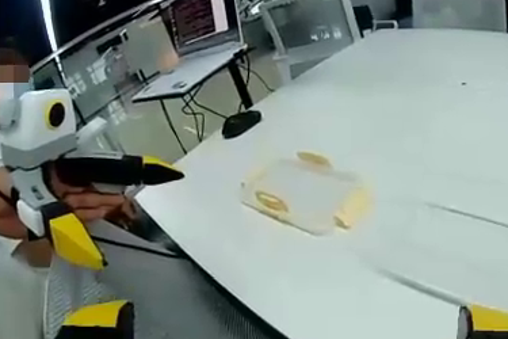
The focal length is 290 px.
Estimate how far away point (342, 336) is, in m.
0.222
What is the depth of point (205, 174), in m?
0.533
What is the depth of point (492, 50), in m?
0.622
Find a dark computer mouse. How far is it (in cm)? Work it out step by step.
Pixel: (241, 121)
Opposite edges: (222, 132), (259, 113)
Apparent size = sqrt((259 - 222)**2 + (132 - 113)**2) = 42 px
Actual size ~ 9.3 cm
Distance = focal length * actual size / apparent size = 290 * 9.3 / 42 = 64.2 cm
